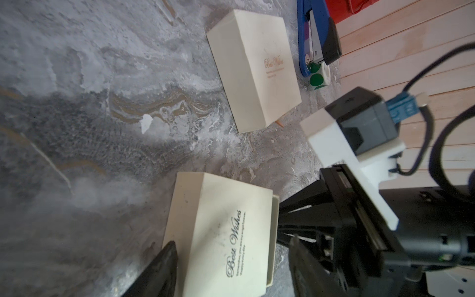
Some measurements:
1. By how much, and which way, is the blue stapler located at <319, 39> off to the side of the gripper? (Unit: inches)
Roughly 5.8 in to the right for the blue stapler located at <319, 39>.
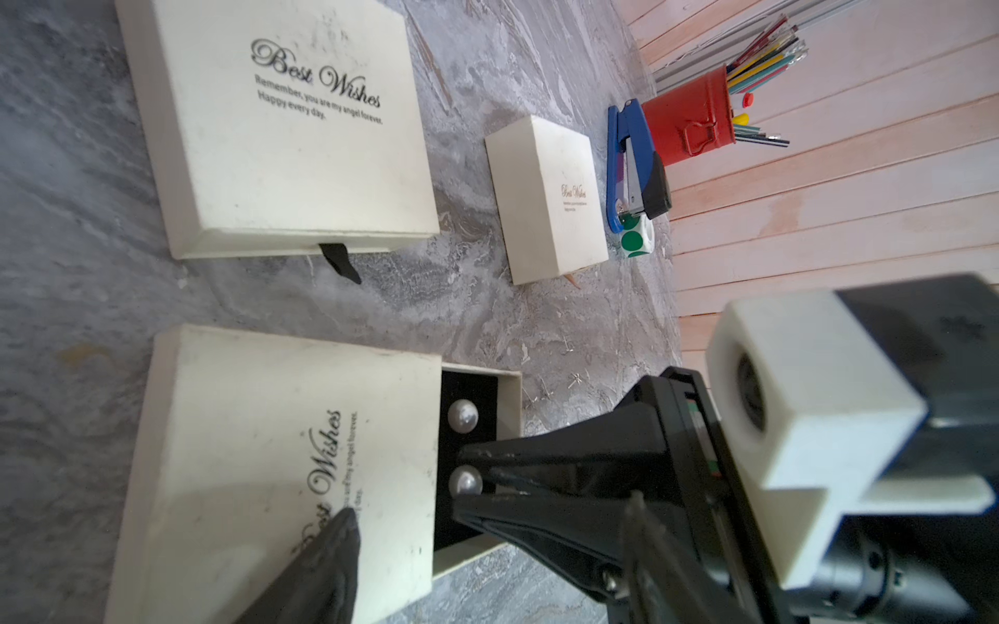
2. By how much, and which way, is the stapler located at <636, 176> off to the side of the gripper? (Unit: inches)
Roughly 6.4 in to the right for the stapler located at <636, 176>.
